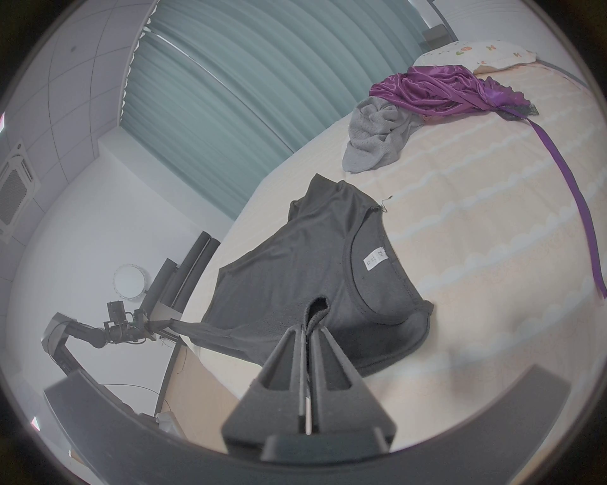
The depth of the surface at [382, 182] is 281 mm.
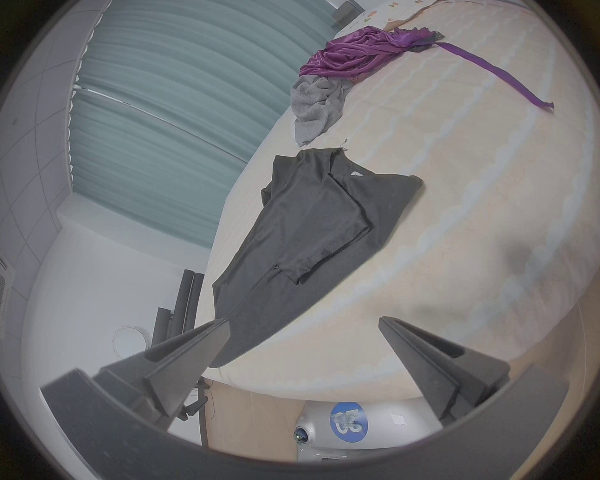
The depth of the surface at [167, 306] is 1722 mm.
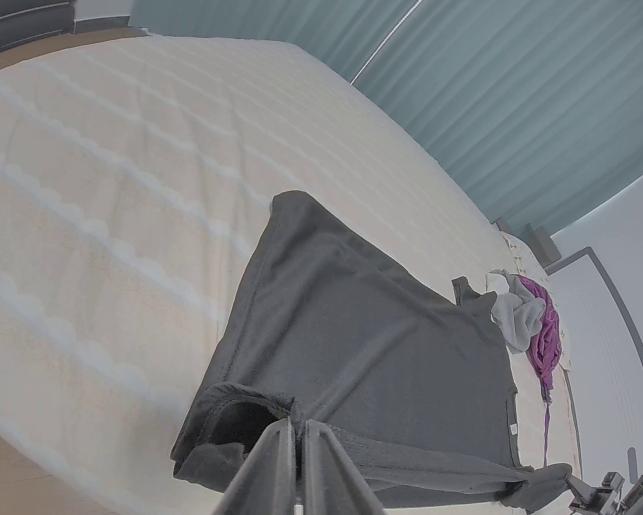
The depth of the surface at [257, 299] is 217 mm.
